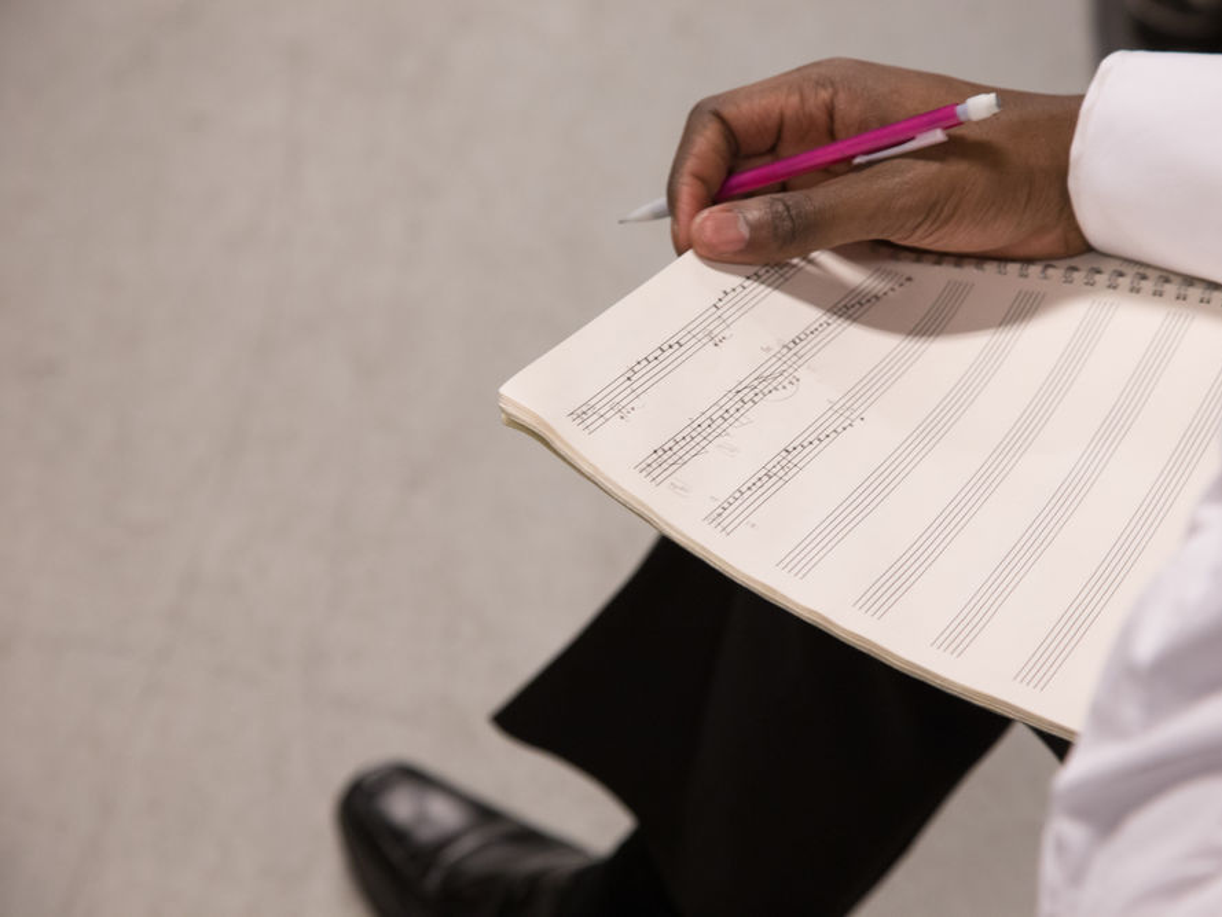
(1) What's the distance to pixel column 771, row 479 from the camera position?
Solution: 0.544 m.
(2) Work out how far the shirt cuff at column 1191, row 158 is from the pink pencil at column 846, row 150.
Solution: 0.123 m.
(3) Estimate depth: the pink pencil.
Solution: 0.604 m.
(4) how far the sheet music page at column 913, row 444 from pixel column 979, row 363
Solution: 0.049 m.
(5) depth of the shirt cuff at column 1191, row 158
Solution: 0.575 m.
